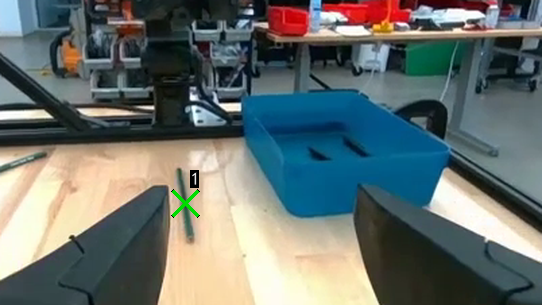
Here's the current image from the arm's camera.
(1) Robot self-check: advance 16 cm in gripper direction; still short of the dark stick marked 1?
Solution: Yes.
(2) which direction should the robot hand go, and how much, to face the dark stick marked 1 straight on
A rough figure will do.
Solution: Left by 5 cm; down by 20 cm.
